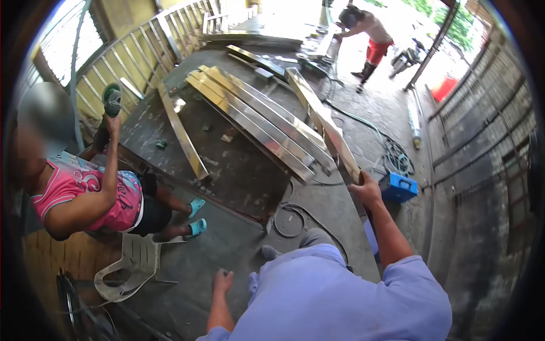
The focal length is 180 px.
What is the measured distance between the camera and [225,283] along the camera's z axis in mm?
503

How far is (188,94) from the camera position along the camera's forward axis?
3.155ft

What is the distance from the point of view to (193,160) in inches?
28.70

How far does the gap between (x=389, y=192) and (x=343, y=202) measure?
0.467 meters

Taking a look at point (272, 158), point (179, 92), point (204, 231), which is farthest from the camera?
point (204, 231)

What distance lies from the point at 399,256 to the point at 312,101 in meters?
0.601

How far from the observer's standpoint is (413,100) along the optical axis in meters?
2.054

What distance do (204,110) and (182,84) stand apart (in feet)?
1.388

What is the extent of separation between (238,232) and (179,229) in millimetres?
494

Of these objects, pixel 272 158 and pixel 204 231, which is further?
pixel 204 231

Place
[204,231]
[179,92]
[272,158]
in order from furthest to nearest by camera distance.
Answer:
[204,231] → [179,92] → [272,158]

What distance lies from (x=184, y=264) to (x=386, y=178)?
6.305 ft

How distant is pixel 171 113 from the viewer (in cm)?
82.0

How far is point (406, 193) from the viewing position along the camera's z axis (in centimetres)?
130.4

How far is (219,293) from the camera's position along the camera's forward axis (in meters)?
0.464

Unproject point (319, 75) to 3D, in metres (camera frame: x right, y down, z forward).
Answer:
(0.289, -0.647, 1.011)

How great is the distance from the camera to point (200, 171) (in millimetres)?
716

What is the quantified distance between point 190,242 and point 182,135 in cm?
97.2

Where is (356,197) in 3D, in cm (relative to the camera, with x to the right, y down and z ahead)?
(25.5, 7.6, 51.3)

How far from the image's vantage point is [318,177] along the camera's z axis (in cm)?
150.3

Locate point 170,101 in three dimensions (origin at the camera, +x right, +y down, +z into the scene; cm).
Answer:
(-65.6, -44.4, 87.4)
